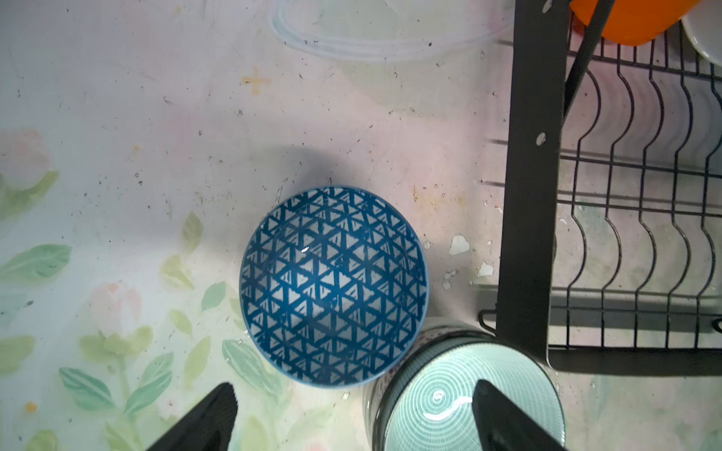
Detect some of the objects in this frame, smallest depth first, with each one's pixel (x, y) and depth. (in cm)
light green bowl: [434, 412]; 16.6 cm
blue patterned bowl: [334, 280]; 20.4 cm
clear plastic lid: [370, 31]; 23.3 cm

